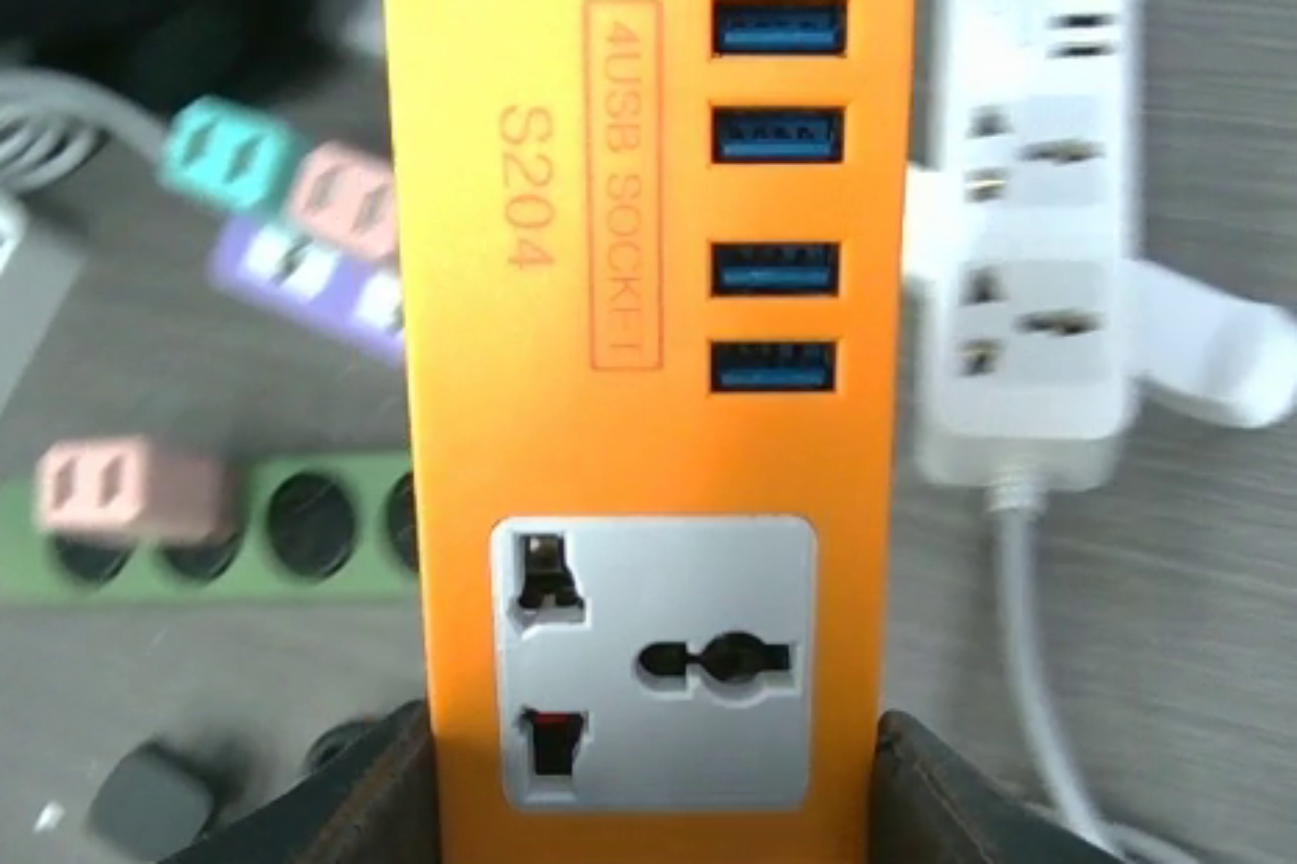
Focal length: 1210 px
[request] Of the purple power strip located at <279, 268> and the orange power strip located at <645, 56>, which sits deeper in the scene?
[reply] Looks like the purple power strip.
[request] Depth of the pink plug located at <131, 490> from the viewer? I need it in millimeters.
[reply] I'd say 350 millimeters.
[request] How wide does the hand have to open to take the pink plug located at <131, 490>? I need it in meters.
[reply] About 0.032 meters across.
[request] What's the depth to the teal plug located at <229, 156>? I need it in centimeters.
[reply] About 35.1 centimeters.
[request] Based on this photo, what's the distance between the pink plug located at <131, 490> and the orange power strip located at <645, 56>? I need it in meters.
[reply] Close to 0.287 meters.
